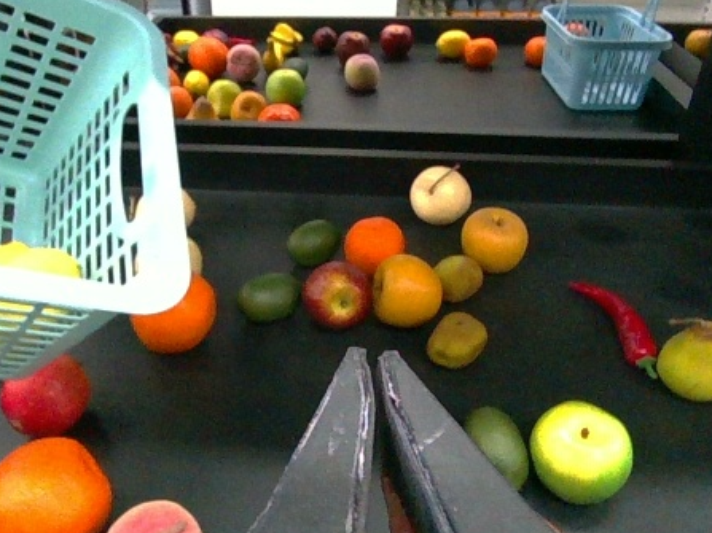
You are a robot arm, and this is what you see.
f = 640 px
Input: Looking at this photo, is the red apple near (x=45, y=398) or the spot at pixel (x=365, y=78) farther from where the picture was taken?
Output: spot at pixel (x=365, y=78)
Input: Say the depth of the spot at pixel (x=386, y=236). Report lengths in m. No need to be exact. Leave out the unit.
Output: 0.86
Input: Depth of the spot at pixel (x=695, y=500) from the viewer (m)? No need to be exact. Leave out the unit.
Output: 0.61
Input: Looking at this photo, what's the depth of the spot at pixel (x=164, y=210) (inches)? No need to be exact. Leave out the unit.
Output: 16
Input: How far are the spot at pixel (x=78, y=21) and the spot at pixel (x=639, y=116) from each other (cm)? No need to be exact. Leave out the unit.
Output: 133
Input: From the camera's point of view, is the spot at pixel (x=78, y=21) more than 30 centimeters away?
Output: yes
